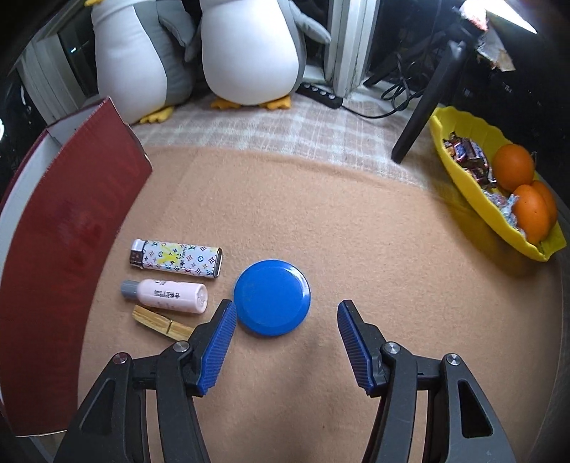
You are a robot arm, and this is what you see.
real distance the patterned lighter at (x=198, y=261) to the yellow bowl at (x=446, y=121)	30.9 cm
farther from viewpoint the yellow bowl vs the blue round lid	the yellow bowl
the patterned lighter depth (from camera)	14.5 cm
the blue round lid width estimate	4.8 cm
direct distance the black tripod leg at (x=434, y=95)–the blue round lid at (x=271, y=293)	22.8 cm
